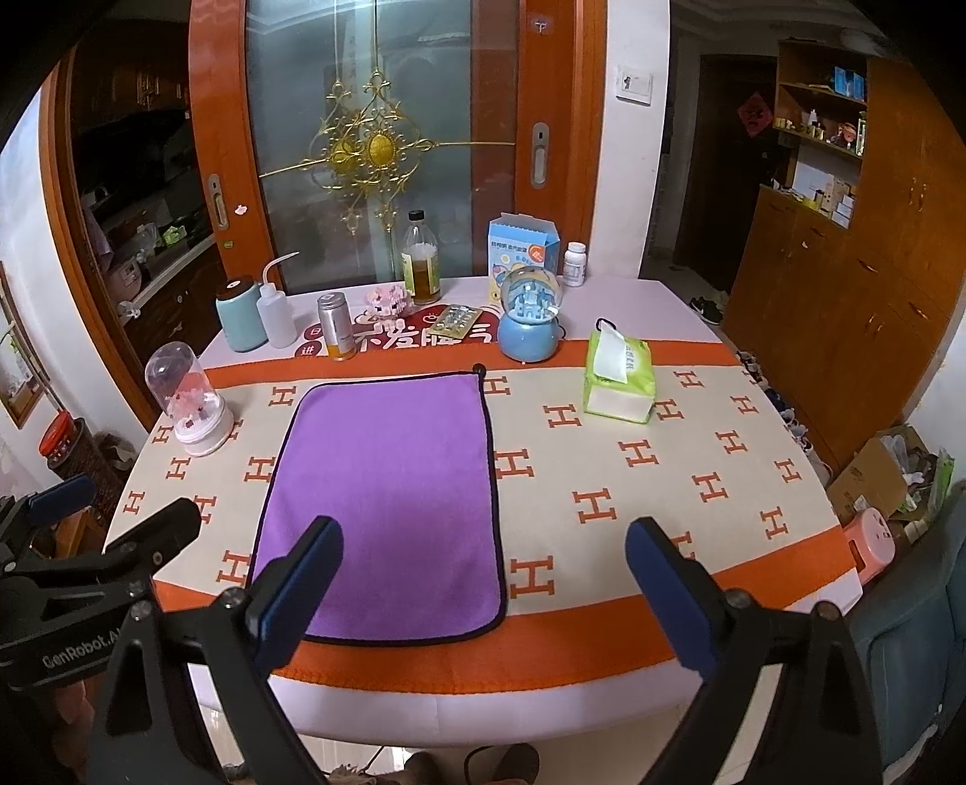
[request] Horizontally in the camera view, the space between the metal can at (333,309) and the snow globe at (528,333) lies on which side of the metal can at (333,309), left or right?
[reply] Right
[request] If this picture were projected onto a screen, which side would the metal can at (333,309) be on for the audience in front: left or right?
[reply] Left
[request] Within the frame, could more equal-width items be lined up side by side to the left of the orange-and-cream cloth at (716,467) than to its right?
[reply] Yes
